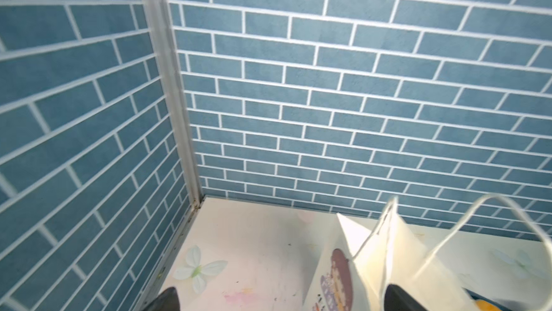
In the pointing direction, the distance still to close between the jaws and the white paper bag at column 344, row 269 is 11.4 centimeters.
For alignment with the white paper bag, the direction of travel is right.
